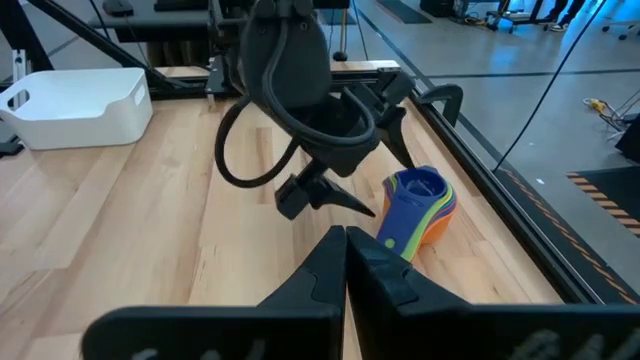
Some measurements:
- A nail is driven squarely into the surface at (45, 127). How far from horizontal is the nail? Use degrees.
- 1 deg
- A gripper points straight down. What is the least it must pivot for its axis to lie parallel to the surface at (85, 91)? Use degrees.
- 29 deg
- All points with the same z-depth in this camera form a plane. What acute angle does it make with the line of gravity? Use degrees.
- 40 deg
